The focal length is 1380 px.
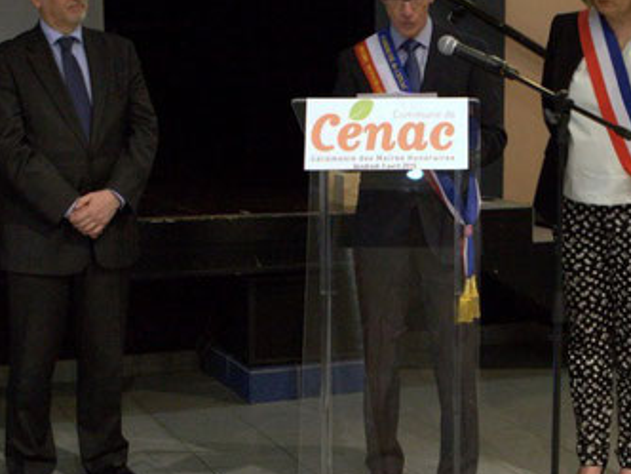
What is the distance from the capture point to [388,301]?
3.34 m

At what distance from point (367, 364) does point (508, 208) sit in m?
2.27

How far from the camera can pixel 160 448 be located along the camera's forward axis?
463cm

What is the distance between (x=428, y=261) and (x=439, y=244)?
50 millimetres

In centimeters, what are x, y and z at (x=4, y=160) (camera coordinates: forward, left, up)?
(391, 88, 21)

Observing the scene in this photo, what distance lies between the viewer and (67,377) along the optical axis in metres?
5.67

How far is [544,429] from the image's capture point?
15.7 ft

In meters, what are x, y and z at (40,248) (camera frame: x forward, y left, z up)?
(3.96, 0.79, -0.03)

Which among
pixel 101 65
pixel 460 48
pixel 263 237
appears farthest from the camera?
pixel 263 237

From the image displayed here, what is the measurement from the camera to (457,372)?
335cm

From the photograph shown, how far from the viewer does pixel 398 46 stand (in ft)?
11.8

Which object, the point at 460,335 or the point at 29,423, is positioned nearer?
the point at 460,335

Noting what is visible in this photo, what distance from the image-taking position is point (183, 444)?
4.67 metres

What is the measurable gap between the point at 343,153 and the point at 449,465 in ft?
2.74

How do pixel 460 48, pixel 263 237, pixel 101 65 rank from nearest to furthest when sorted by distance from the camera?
1. pixel 460 48
2. pixel 101 65
3. pixel 263 237

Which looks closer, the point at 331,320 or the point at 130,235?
the point at 331,320

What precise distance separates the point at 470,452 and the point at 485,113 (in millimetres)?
845

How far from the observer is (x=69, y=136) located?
13.0 ft

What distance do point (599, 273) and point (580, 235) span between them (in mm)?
120

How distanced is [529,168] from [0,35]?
102 inches

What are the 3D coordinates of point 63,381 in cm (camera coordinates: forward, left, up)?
(565, 103, -59)

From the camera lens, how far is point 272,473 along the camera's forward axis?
4.33 meters
